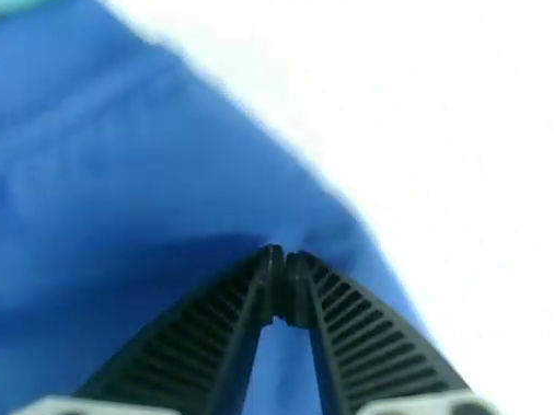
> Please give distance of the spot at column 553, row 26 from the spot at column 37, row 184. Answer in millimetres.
180 millimetres
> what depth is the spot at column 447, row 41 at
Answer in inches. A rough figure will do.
7 inches
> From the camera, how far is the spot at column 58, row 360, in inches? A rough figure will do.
6 inches
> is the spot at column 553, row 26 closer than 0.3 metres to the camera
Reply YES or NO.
YES
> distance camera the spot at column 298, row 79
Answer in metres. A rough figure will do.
0.16 metres
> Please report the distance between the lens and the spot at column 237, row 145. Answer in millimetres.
149 millimetres
